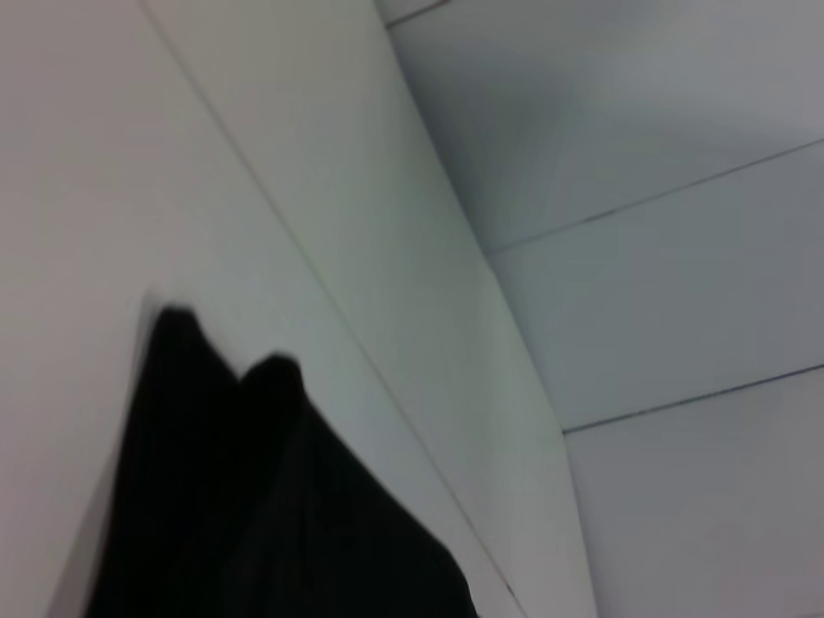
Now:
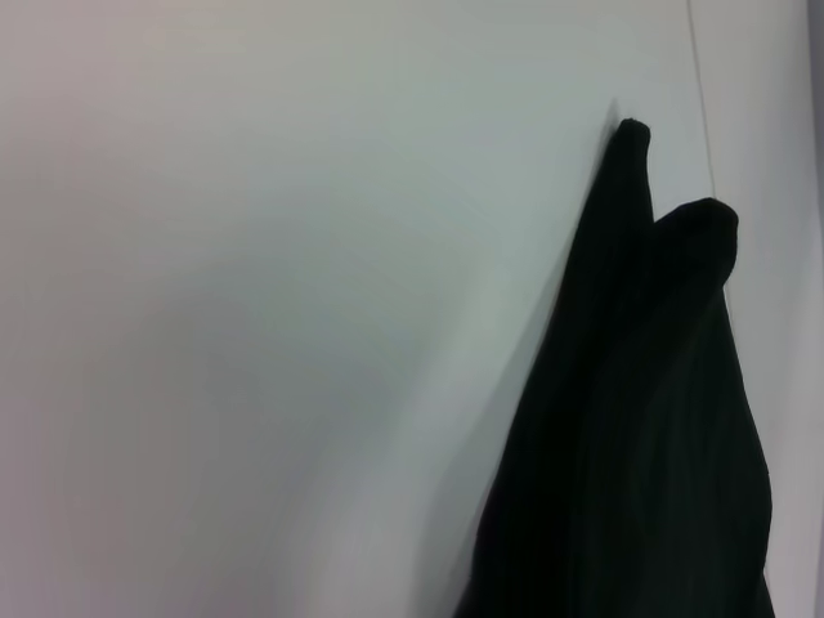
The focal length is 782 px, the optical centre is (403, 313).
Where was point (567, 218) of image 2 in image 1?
[107, 431]
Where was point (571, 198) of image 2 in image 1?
[108, 410]
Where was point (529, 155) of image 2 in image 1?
[21, 397]
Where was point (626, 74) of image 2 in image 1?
[165, 253]
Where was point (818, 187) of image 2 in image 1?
[476, 241]
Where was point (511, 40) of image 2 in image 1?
out of view
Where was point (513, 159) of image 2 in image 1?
out of view
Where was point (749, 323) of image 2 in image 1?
[423, 401]
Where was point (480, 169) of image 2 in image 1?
out of view
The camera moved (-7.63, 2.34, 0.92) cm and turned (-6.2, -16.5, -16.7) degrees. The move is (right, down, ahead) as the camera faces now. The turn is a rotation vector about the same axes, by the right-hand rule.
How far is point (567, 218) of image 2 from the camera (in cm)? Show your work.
Match in image 1: (107, 431)
Lens distortion: small
Without the rotation = (107, 431) rotated by (6.2, 16.5, 16.7) degrees = (336, 289)
Shift in x = 336 - 567 = -231 px
Pixels from centre = 336 - 403 = -67 px
Depth = (focal length · move right - pixels from centre · move ahead) / shift = (782 · (-7.63) - (-67) · 0.92) / (-231) = (-5966.66 - (-61.64)) / (-231) = -5905.02 / (-231) = 25.6 cm
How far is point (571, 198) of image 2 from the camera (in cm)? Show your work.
Match in image 1: (108, 410)
Lens distortion: small
Without the rotation = (108, 410) rotated by (6.2, 16.5, 16.7) degrees = (341, 271)
Shift in x = 341 - 571 = -230 px
Pixels from centre = 341 - 403 = -62 px
Depth = (focal length · move right - pixels from centre · move ahead) / shift = (782 · (-7.63) - (-62) · 0.92) / (-230) = (-5966.66 - (-57.04)) / (-230) = -5909.62 / (-230) = 25.7 cm
